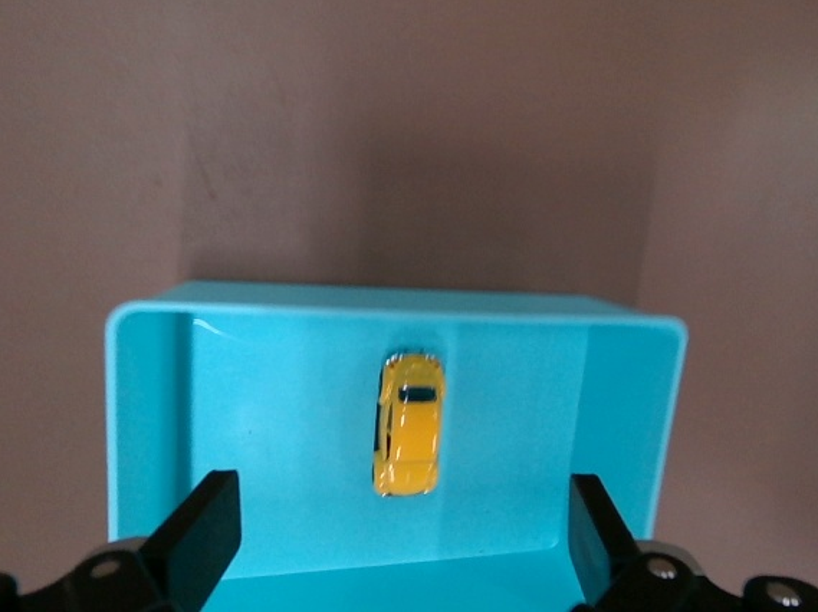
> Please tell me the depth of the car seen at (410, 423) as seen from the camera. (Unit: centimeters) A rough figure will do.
37
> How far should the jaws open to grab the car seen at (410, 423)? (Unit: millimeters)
45
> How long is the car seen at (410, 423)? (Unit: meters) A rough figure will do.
0.10
